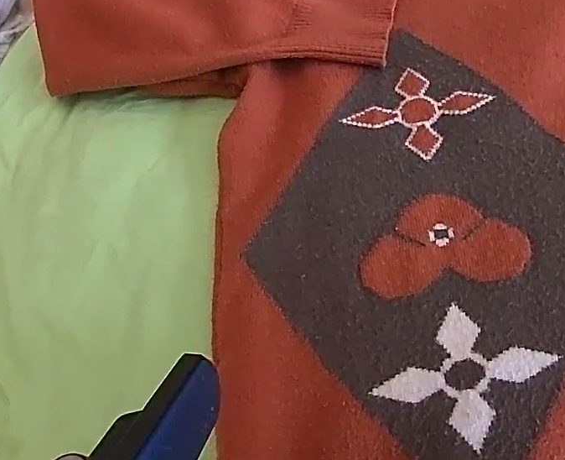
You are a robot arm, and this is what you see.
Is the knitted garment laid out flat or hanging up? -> Laid out flat
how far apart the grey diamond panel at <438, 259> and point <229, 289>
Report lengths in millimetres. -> approximately 92 mm
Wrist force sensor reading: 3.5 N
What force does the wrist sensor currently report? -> 3.5 N
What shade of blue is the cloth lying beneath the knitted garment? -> The cloth beneath the knitted garment is light green, not blue.
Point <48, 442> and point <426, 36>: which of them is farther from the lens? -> point <426, 36>
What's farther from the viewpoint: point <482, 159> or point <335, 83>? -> point <335, 83>
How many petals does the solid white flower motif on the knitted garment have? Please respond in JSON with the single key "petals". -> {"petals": 4}
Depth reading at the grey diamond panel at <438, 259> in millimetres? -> approximately 207 mm
